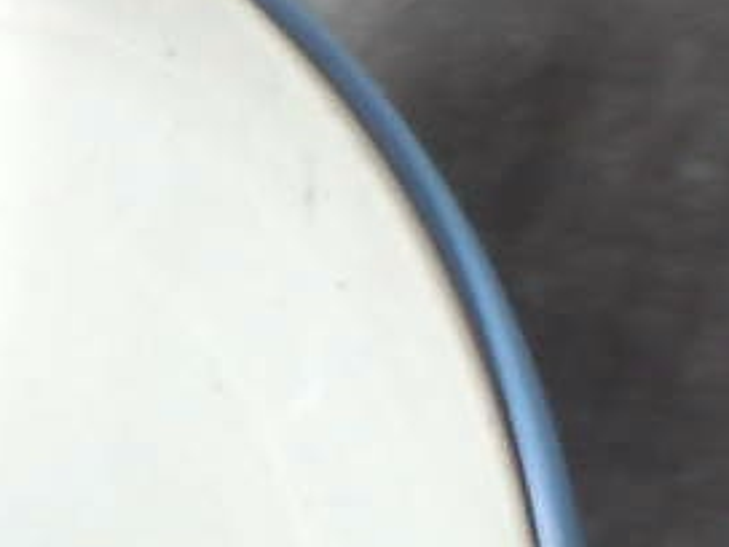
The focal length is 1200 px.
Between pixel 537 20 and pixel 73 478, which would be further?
pixel 537 20

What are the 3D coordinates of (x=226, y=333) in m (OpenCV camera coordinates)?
(-0.017, 0.008, 0.159)

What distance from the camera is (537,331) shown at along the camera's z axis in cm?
26.5

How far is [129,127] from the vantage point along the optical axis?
6.56 inches

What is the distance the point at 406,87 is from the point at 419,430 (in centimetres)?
18.1

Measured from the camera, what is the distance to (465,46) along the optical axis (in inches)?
12.05

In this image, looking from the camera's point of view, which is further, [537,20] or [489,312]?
[537,20]

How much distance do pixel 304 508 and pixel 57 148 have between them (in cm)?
6.0

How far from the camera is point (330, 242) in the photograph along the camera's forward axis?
0.150 metres

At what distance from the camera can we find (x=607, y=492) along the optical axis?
24.1 cm

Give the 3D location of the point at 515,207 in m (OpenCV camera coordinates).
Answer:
(0.035, -0.015, 0.279)

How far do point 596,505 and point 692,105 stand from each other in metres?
0.091

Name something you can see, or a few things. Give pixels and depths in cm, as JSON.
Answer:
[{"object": "blue plate", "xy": [521, 430], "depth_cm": 11.3}, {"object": "white plate", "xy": [38, 483], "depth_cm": 17.2}]

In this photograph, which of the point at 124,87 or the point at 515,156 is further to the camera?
the point at 515,156

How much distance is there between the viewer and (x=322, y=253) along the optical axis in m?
0.151

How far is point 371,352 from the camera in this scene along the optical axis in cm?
14.7

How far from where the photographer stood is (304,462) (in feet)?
0.496

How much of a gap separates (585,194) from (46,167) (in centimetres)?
13.3
